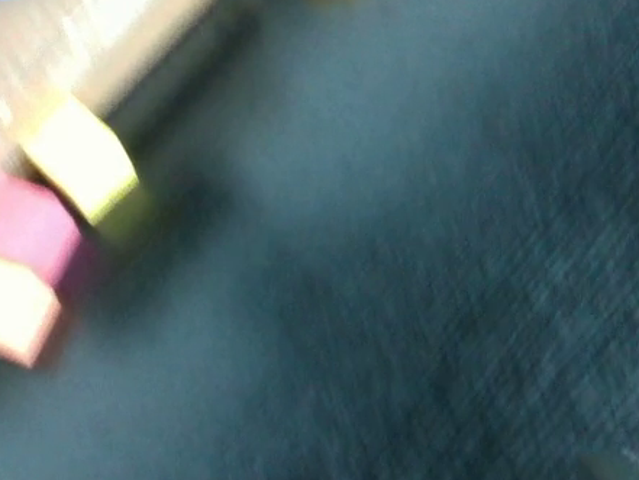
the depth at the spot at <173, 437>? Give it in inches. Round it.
Its depth is about 16 in.
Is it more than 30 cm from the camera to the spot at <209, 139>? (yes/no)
yes
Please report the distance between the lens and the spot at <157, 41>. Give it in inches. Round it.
19 in.
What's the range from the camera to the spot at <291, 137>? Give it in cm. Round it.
I'd estimate 47 cm.
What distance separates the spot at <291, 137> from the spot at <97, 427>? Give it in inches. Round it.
That's roughly 7 in.
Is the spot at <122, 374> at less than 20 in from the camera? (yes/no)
yes
